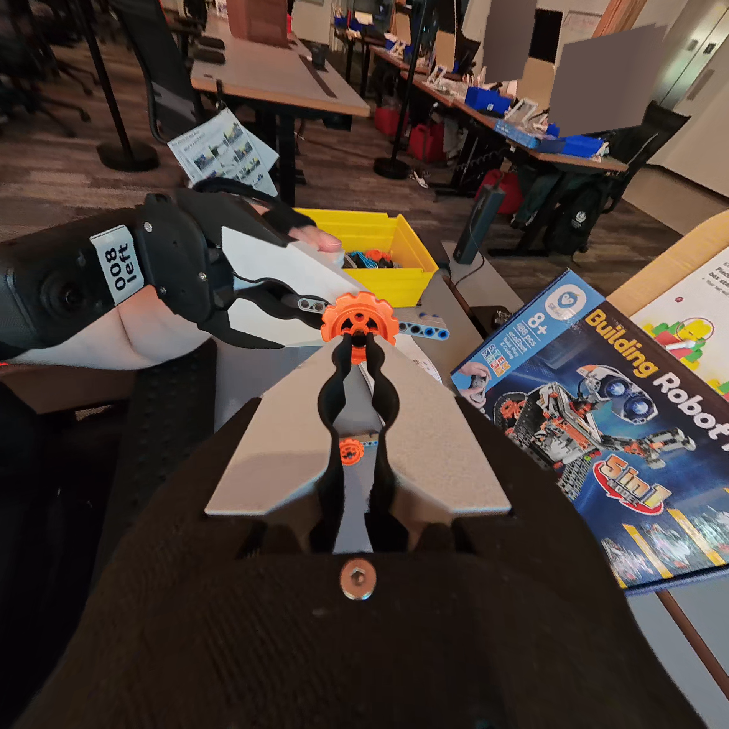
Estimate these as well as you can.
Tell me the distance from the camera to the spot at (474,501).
The depth is 7 cm.
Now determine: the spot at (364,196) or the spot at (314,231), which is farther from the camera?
It's the spot at (364,196).
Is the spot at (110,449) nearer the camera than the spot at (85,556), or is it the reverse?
It's the spot at (85,556).
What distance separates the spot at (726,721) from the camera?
It's about 31 cm away.
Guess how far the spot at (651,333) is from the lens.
The depth is 38 cm.
